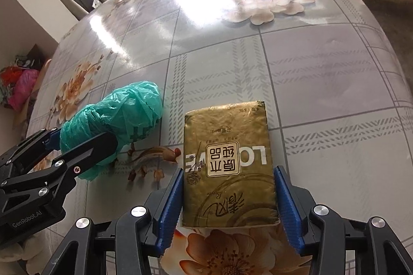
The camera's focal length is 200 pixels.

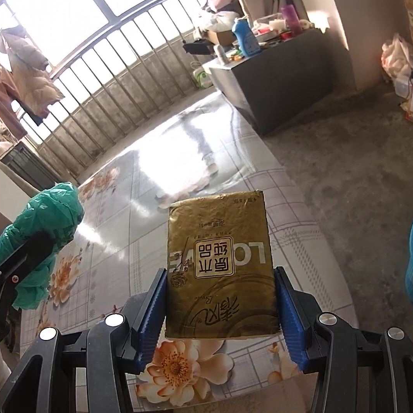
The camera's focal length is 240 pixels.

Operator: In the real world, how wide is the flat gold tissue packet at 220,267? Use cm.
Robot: 5.1
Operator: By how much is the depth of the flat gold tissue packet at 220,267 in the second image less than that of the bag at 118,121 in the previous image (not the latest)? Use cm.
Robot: 2.5
